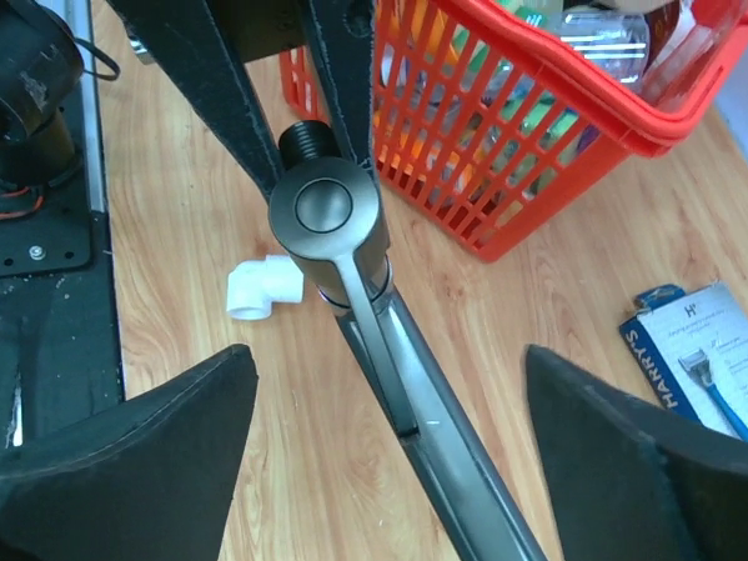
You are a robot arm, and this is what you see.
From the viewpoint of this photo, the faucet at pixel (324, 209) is 14.1 cm away.
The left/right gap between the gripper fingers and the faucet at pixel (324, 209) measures 1.3 cm to the left.
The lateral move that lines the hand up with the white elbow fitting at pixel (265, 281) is 9.3 cm to the left.
